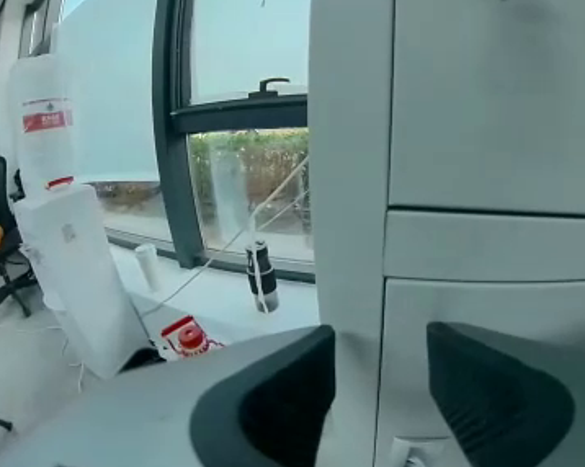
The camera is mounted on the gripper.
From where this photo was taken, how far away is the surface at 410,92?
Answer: 66 mm
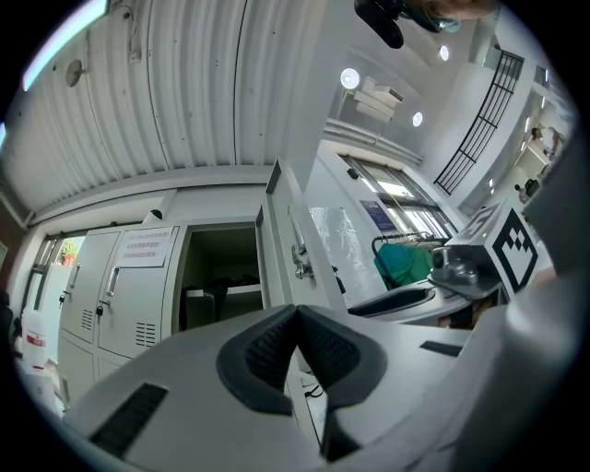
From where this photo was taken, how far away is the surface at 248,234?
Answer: 513 mm
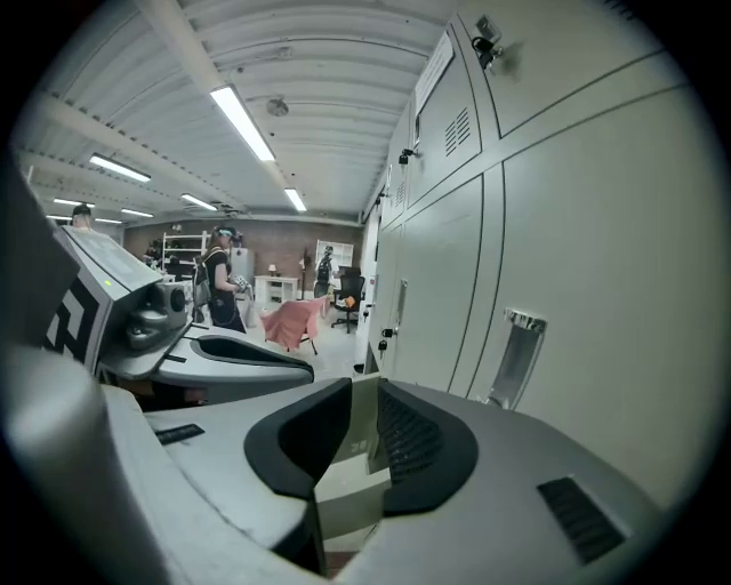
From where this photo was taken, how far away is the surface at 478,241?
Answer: 167 mm
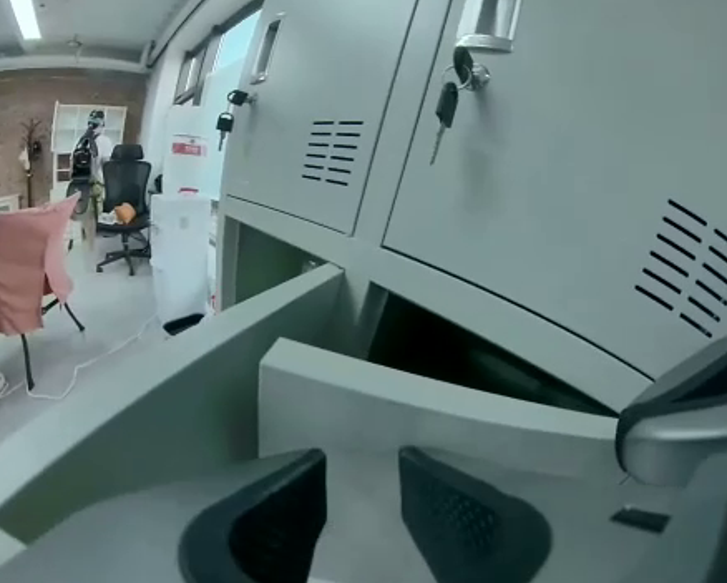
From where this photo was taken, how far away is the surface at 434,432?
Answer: 93 mm
